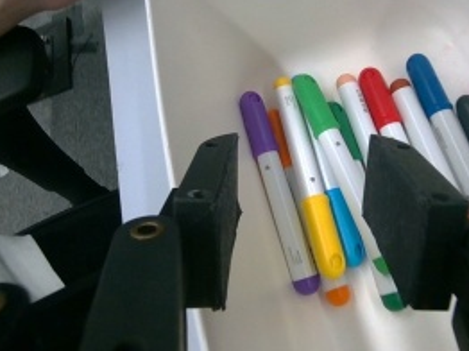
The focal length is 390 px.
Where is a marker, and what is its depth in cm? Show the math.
Pixel: (305, 280)
Endpoints: (246, 94), (309, 292)
Size in the image = √((309 − 246)² + (292 − 94)²) = 208 px
Physical size ≈ 12.9 cm
Depth = focal length × physical size ÷ size in the image = 390 × 12.9 ÷ 208 = 24.2 cm
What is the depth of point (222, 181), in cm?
8.3
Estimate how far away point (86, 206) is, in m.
0.483
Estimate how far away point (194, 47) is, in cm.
19.6
